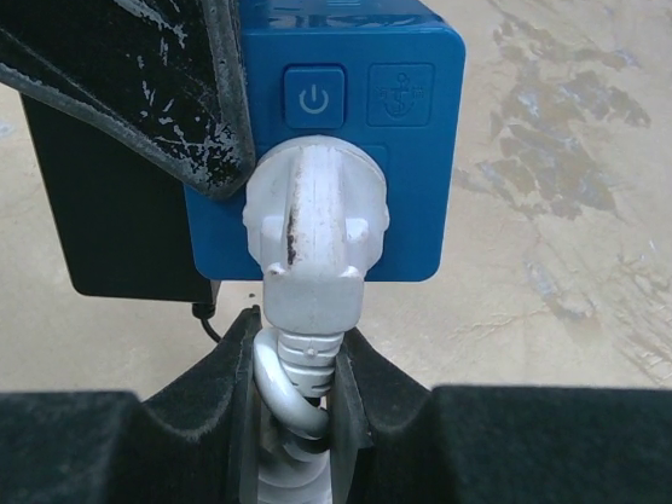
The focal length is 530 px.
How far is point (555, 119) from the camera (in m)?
0.36
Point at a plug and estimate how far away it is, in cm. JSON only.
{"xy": [317, 226], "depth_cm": 9.7}
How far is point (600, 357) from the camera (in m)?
0.28
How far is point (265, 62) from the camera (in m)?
0.10
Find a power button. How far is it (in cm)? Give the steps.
Position in the image: (314, 98)
Opposite edges: (284, 97), (345, 97)
Size in pixels = 345 - 284 = 61 px
True size ≈ 1.2 cm
Depth = focal length * true size / size in pixels = 530 * 1.2 / 61 = 10.4 cm
